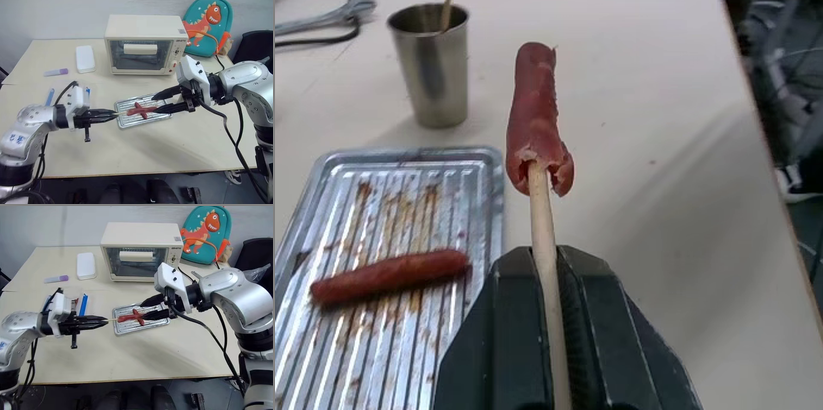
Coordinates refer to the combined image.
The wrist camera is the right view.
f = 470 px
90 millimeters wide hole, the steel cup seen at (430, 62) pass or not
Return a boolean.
True

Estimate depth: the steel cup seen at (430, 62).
Roughly 34.3 centimeters from the viewpoint.

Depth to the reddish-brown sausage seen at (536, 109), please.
Around 14.0 centimeters.

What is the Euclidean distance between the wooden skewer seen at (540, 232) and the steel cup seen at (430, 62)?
Around 28.0 centimeters.

